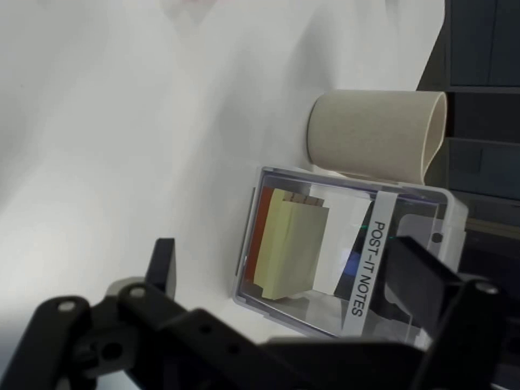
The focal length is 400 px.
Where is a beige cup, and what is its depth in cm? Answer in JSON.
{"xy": [376, 129], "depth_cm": 33.1}
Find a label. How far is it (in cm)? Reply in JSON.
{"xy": [386, 198], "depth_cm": 25.4}
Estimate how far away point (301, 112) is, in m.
0.360
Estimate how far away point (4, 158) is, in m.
0.162
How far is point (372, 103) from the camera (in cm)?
34.2
